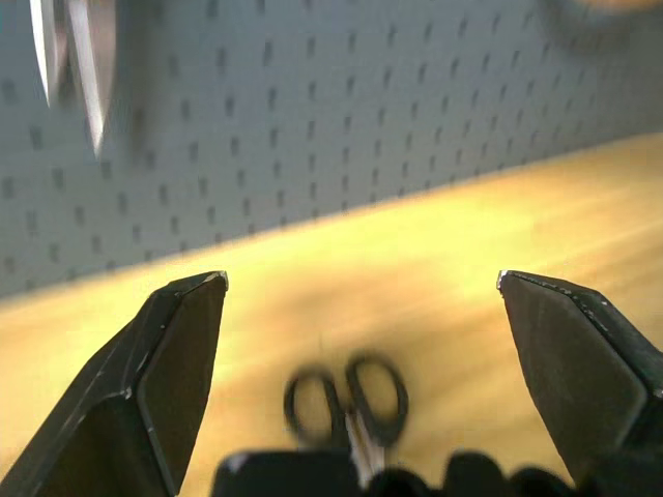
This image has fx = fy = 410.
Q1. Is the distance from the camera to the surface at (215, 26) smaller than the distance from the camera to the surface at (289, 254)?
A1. yes

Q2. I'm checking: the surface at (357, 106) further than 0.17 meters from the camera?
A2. yes

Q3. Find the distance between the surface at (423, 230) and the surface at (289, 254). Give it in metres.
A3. 0.097 meters or so.

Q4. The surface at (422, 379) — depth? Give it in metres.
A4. I'd say 0.216 meters.

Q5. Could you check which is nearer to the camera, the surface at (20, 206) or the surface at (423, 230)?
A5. The surface at (20, 206) is in front.

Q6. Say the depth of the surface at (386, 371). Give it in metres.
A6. I'd say 0.219 meters.

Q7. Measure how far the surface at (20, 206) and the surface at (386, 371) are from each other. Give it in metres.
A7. Somewhere around 0.222 meters.

